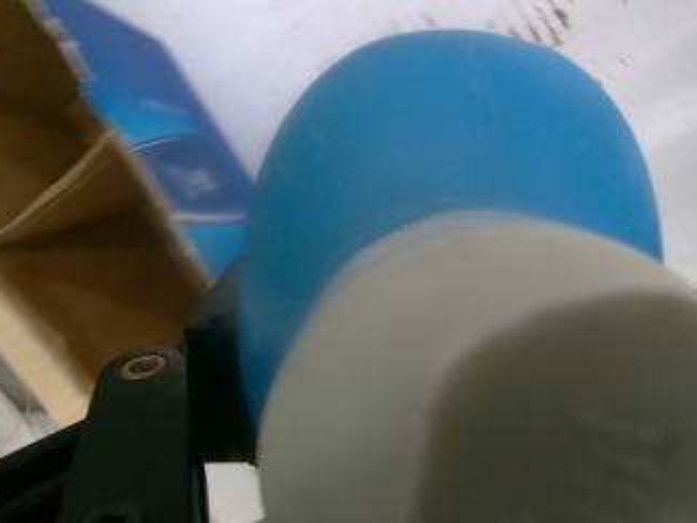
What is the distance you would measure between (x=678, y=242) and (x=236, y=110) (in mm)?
362

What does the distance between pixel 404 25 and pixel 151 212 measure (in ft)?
0.798

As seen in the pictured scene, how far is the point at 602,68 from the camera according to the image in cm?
34.0

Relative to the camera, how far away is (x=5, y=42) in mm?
287

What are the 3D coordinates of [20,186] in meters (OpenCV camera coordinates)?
(-0.199, -0.046, 0.291)

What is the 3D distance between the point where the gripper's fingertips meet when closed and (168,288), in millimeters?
290

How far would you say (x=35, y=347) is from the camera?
456 mm

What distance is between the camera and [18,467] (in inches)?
3.09

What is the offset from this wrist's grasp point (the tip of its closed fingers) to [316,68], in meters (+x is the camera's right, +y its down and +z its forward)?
(-0.037, -0.153, 0.245)

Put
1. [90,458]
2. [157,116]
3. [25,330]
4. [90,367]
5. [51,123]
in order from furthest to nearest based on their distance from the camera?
[25,330], [51,123], [157,116], [90,367], [90,458]

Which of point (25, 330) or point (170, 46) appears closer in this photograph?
point (170, 46)

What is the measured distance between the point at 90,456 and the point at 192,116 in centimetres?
30.4

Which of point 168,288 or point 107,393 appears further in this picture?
point 168,288

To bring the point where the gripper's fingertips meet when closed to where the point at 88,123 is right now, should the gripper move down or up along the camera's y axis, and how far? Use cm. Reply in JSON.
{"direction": "up", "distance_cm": 11.7}

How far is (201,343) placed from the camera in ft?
0.307

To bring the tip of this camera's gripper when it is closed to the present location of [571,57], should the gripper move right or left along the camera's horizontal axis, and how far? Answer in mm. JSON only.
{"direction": "right", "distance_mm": 151}

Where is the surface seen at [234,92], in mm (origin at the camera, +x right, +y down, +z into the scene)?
(-88, -131, 368)

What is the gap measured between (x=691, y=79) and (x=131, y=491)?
425 millimetres

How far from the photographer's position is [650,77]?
33.9 cm

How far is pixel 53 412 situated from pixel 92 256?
0.257m

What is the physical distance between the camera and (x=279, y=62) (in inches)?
14.17

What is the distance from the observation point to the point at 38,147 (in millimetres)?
326

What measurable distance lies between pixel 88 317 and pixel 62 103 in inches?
7.40

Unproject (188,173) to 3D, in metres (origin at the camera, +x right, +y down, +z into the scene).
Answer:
(-0.091, -0.050, 0.272)

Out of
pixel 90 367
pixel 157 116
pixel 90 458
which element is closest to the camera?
pixel 90 458

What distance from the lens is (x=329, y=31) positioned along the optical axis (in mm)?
352

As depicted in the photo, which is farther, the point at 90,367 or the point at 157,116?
the point at 157,116
